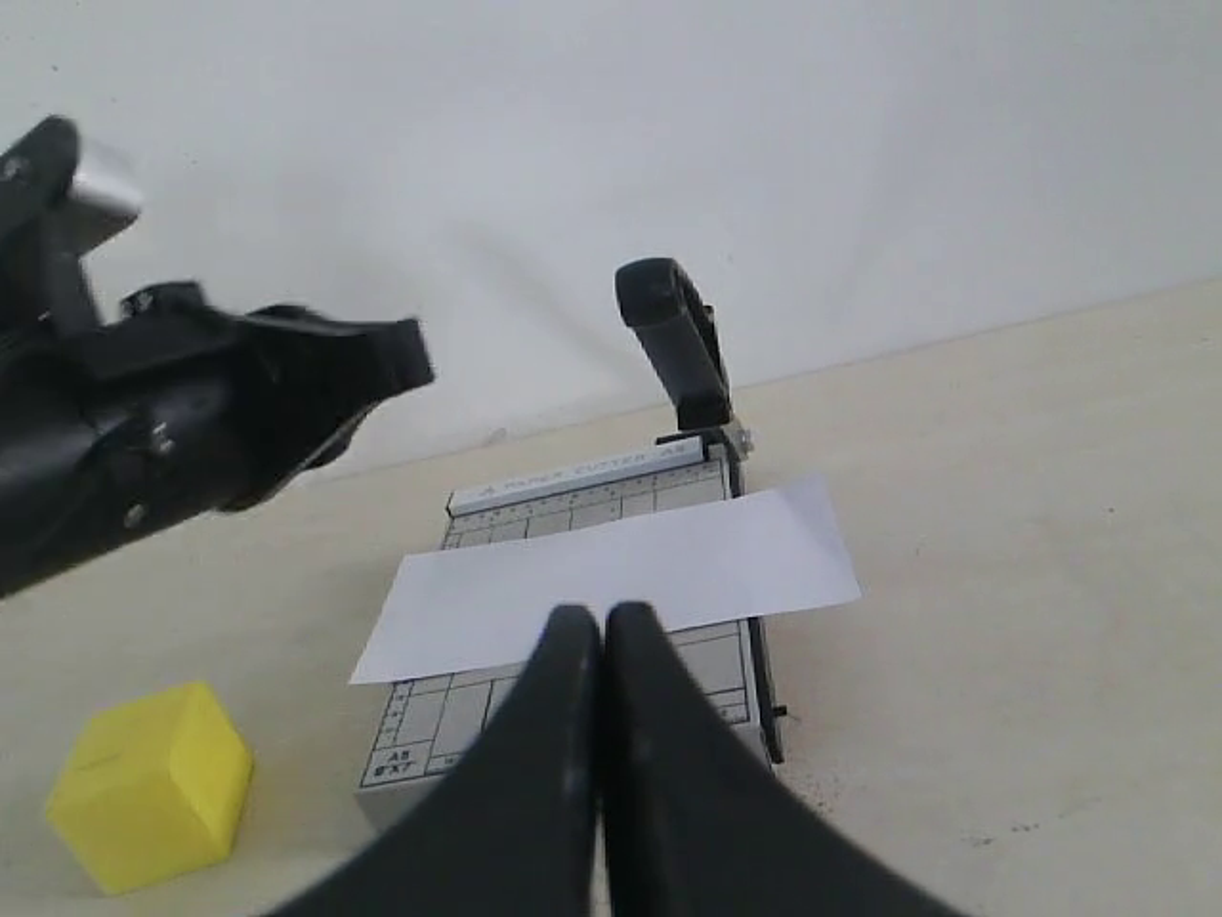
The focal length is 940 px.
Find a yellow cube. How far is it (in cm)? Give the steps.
Position in the image: (155, 778)
Edges: (121, 705), (178, 873)
Apparent size = √((178 - 121)² + (873 - 705)²) = 177 px
Real size ≈ 8.4 cm
Distance from the camera = focal length · real size / apparent size = 940 · 8.4 / 177 = 44.6 cm
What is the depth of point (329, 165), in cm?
62.5
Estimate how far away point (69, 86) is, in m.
0.611
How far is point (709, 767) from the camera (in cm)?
8.0
